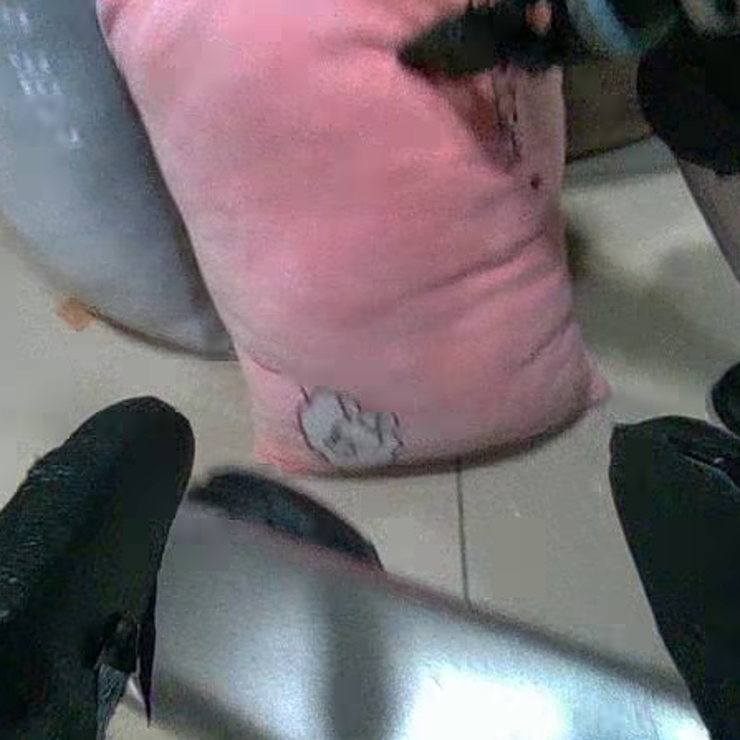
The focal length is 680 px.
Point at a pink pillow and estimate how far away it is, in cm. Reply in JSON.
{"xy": [370, 204], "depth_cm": 38.1}
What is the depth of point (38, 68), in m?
0.397
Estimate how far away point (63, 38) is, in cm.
38.7
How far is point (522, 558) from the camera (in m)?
0.509
